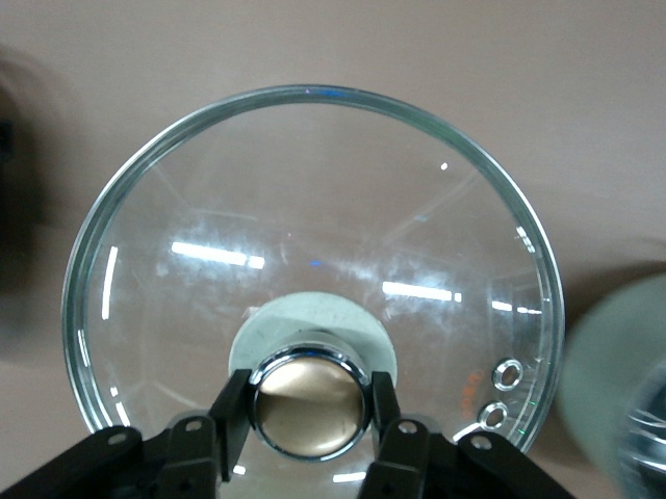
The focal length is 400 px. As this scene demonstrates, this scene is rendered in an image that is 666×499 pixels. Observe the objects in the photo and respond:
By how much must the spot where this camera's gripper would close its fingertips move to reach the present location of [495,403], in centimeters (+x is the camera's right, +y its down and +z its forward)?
(9.3, 1.5, 4.3)

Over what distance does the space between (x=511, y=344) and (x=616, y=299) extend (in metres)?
0.275

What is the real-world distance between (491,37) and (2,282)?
2.203ft

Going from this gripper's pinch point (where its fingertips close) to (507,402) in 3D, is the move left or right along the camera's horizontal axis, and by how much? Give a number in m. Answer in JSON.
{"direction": "right", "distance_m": 0.098}

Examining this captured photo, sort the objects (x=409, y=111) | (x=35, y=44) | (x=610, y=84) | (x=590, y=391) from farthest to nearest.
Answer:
(x=35, y=44) → (x=610, y=84) → (x=590, y=391) → (x=409, y=111)

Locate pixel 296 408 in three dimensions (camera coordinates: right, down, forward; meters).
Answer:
(-0.014, 0.054, 0.140)

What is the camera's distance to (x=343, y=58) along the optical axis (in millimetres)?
429

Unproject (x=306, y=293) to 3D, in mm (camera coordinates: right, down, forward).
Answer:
(-12, 16, 160)

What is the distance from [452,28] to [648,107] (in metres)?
0.214

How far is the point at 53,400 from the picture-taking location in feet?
1.858

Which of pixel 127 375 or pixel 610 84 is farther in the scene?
pixel 610 84

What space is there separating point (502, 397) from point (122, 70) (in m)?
0.506

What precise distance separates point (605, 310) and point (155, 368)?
0.417 meters

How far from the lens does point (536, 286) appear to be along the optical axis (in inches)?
7.78

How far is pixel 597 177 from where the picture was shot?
0.423m

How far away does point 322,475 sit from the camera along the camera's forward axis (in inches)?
8.73

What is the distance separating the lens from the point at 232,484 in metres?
0.218

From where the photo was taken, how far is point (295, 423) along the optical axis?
0.140 meters

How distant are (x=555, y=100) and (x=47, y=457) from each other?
814 millimetres

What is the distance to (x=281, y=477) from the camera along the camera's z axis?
22.0 cm

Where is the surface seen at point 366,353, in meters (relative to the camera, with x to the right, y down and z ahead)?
(0.012, 0.039, 0.159)

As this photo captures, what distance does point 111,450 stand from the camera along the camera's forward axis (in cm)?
10.1

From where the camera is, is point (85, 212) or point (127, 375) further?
point (85, 212)

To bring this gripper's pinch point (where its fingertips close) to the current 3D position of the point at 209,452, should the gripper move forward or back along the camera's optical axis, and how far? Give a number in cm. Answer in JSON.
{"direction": "back", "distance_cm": 6.4}

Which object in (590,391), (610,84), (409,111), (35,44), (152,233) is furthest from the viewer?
(35,44)

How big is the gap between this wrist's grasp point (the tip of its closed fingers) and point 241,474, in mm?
90

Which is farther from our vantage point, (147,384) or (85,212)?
(85,212)
